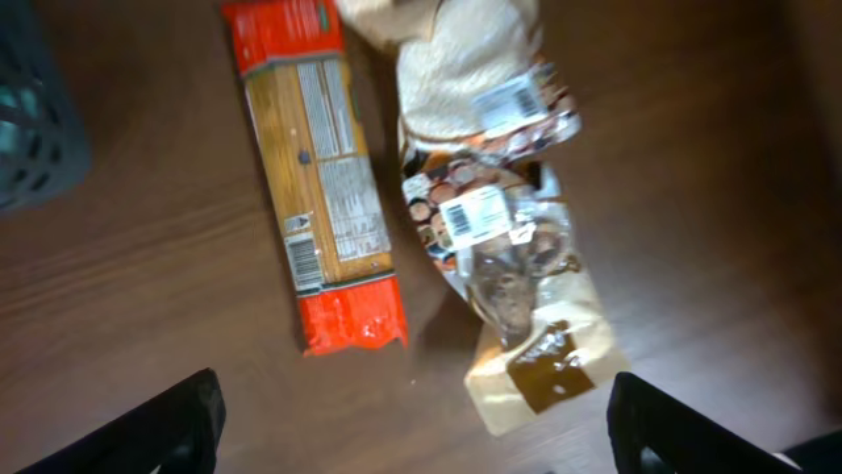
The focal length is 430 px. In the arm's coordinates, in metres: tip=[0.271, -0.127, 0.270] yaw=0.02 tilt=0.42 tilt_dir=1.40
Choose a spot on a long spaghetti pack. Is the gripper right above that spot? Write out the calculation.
Long spaghetti pack: at (284, 30)
Going straight down, the gripper lands at: (391, 274)
Offset right in the picture: about -0.084 m
Offset up in the picture: about 0.190 m
Picture right, in the arm's axes = (cos(yaw), sin(yaw)) = (cos(0.02), sin(0.02)) = (1.000, 0.020)
Picture up, in the arm's axes = (-sin(yaw), cos(yaw)) = (-0.020, 1.000)
Move = offset right * picture right + offset up * picture up = -0.084 * (1.000, 0.020) + 0.190 * (-0.020, 1.000) = (-0.088, 0.188) m
New position = tip + move = (0.271, -0.127) + (-0.088, 0.188) = (0.183, 0.061) m
Length of the move = sqrt((-0.088)^2 + 0.188^2) = 0.208 m
Lined up (within 0.02 m)? 0.208 >= 0.02, so no
